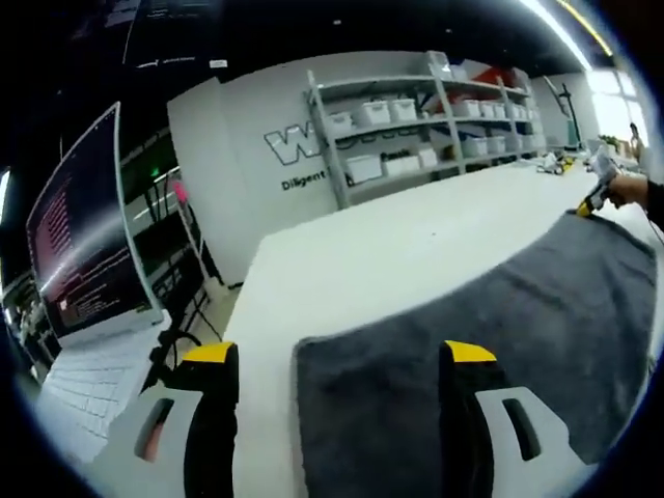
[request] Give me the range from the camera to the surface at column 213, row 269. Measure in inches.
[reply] Roughly 91.5 inches from the viewpoint.
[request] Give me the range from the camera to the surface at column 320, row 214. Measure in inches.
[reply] Roughly 104.3 inches from the viewpoint.
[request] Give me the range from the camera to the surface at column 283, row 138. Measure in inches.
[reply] Roughly 91.2 inches from the viewpoint.
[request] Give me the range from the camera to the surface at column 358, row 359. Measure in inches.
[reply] Roughly 9.0 inches from the viewpoint.
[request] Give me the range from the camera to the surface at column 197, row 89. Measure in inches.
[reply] Roughly 66.9 inches from the viewpoint.
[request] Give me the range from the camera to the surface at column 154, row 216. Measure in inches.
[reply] Roughly 97.9 inches from the viewpoint.
